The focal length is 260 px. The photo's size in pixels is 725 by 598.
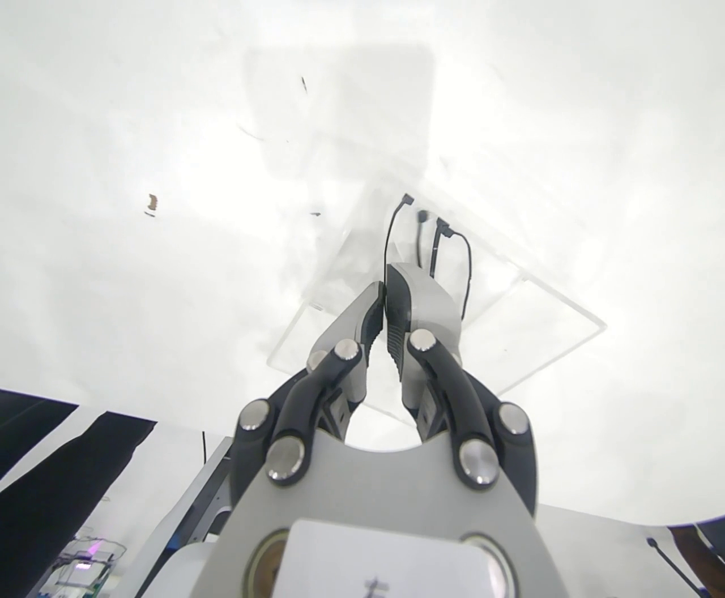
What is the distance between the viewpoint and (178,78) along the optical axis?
90mm

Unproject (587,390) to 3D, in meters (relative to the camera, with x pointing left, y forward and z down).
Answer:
(-0.132, 0.164, 0.072)

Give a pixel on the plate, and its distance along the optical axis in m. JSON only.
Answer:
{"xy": [544, 324], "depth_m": 0.138}

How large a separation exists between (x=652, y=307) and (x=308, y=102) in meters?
0.185

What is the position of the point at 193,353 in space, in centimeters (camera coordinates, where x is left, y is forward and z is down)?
(12.8, 16.8, 4.9)

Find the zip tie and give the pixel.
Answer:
(387,240)

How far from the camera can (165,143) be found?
10.2 cm

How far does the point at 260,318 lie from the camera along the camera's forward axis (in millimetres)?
149

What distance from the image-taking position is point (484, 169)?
0.326 feet

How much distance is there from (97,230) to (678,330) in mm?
302

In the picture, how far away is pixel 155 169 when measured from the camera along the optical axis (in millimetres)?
107

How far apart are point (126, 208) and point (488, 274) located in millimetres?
174

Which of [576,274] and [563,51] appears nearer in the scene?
[563,51]

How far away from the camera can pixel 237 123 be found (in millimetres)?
96

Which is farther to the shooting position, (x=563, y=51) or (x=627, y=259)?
(x=627, y=259)

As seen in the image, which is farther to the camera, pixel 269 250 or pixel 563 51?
pixel 269 250

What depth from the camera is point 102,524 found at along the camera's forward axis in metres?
2.291

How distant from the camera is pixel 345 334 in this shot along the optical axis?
94mm

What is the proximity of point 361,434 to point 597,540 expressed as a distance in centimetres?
292.7
